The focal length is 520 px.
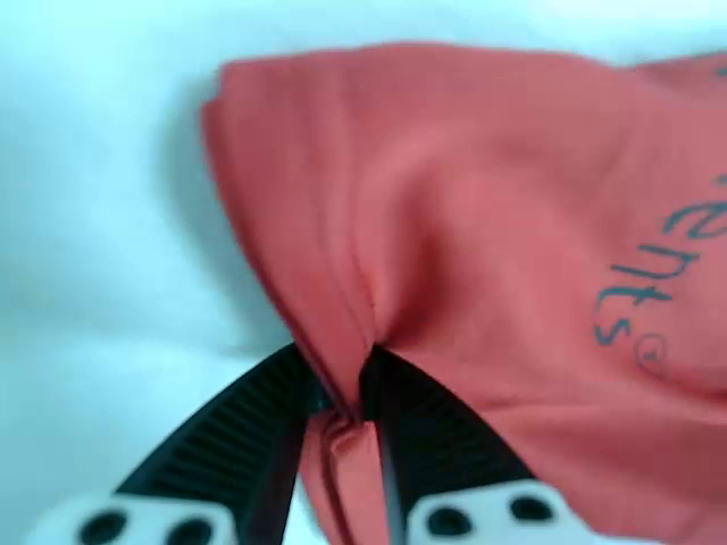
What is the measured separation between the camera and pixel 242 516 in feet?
0.25

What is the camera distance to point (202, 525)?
0.07m

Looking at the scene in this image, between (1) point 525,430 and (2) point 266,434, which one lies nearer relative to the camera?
(2) point 266,434

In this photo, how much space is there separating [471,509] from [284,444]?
0.121 feet

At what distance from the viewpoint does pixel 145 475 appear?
8.3 cm

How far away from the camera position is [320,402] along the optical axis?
0.12 meters

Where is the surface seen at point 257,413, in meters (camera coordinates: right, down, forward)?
(-0.018, 0.028, 0.099)

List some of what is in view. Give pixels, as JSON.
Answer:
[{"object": "red cloth", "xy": [489, 227]}]

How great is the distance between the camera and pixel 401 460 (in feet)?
0.29

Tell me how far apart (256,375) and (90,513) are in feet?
0.14

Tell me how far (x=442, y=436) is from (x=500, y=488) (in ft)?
0.05

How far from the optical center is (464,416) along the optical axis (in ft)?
0.32

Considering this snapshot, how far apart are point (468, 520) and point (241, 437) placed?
41 millimetres

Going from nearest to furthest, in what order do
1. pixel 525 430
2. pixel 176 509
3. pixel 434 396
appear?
pixel 176 509
pixel 434 396
pixel 525 430

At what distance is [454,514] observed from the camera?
75 millimetres

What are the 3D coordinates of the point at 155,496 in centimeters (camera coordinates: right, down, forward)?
(-3.0, 3.5, 7.9)

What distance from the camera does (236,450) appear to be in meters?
0.09
